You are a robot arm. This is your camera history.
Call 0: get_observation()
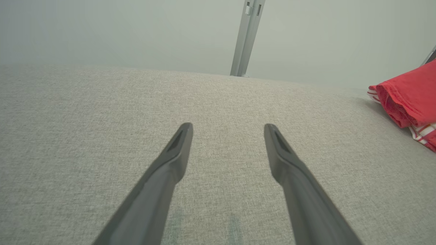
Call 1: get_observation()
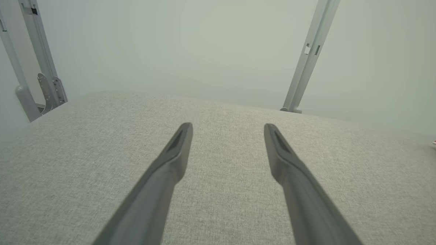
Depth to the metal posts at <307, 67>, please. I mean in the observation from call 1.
Roughly 66.7 centimeters.
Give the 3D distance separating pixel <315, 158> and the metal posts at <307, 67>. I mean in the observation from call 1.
Roughly 50.5 centimeters.
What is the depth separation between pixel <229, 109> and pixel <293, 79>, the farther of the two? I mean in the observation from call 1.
Roughly 29.3 centimeters.
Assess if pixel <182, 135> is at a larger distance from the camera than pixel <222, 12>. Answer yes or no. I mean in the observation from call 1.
No.
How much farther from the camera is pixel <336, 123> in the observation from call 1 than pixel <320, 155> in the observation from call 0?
19.2 centimeters.
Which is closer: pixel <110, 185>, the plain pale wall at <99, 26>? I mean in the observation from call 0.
Pixel <110, 185>.
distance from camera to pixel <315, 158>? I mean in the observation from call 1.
Roughly 28.4 centimeters.
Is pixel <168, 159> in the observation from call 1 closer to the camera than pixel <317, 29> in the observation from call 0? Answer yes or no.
Yes.
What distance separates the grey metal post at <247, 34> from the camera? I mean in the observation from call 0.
Roughly 64.6 centimeters.
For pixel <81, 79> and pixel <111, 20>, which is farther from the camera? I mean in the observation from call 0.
Pixel <111, 20>.
